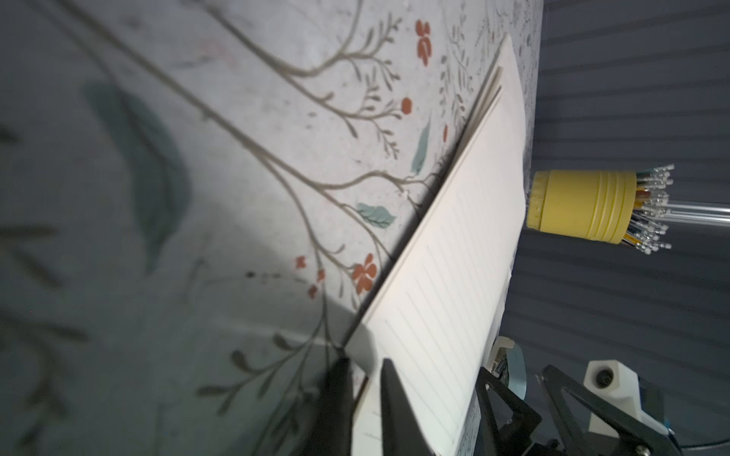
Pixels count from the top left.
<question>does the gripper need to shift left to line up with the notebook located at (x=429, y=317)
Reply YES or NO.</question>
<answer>NO</answer>
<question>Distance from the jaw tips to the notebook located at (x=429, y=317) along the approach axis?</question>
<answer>1.4 inches</answer>
